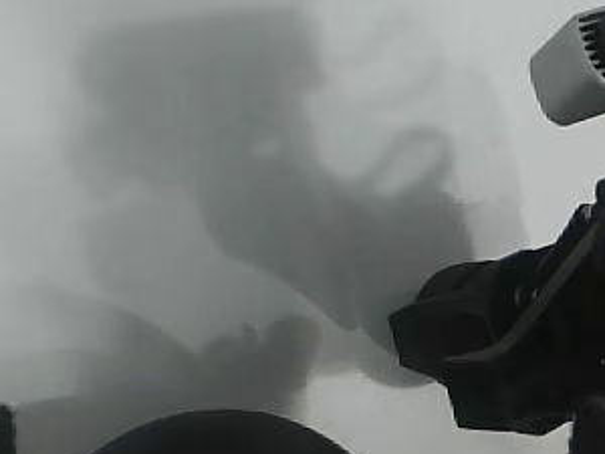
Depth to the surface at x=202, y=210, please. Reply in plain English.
I'd estimate 36.3 centimetres.
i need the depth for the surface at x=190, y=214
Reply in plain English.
Around 36.1 centimetres.
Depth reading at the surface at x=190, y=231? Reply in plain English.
I'd say 36.0 centimetres.
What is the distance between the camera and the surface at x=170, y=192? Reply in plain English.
Around 35.8 centimetres.
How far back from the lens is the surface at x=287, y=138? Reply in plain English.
Maybe 38.4 centimetres.
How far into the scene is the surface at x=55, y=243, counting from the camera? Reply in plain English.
About 33.6 centimetres from the camera.
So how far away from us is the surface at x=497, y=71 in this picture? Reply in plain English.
Estimated at 43.9 centimetres.
